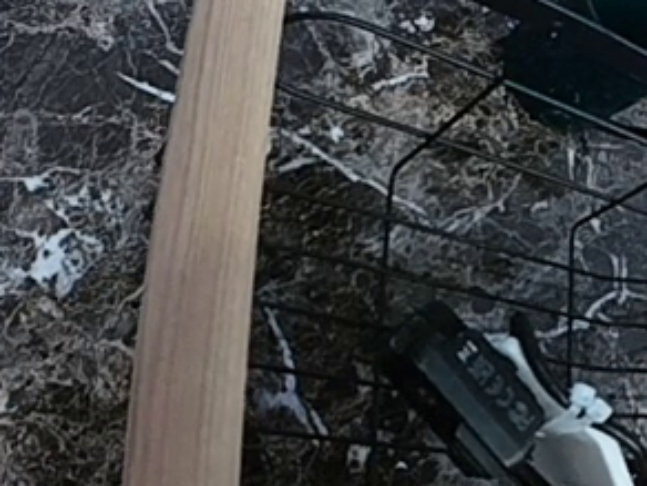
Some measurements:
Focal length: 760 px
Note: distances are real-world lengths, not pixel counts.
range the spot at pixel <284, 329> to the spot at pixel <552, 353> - 16.1 centimetres.
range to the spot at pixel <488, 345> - 21.2 centimetres.
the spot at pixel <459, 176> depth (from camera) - 41.9 centimetres.
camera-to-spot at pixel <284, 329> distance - 34.3 centimetres.
